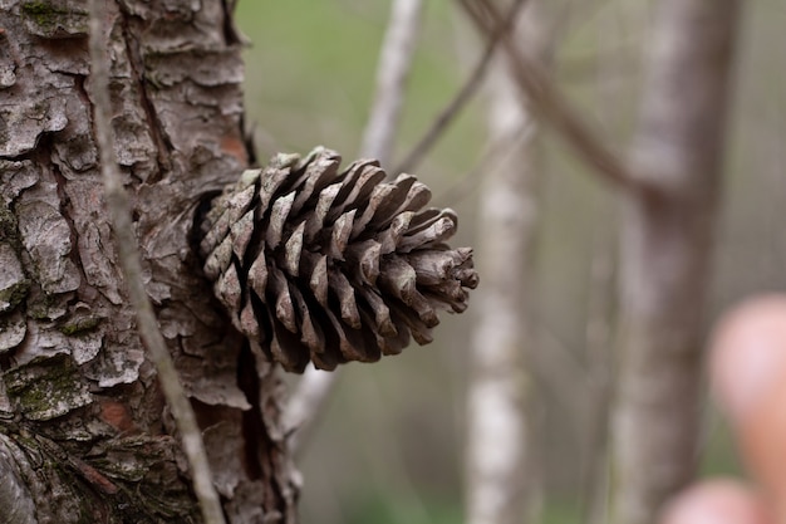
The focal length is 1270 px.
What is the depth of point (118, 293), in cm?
34.0
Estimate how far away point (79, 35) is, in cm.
34.0
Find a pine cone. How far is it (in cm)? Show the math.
Pixel: (333, 260)
Edge pixels: (202, 238), (476, 283)
Size in pixels = √((476 − 202)² + (283 − 238)²) = 278 px
True size ≈ 7.2 cm
Depth = focal length × true size / size in pixels = 1270 × 7.2 / 278 = 32.9 cm
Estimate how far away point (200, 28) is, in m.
0.37
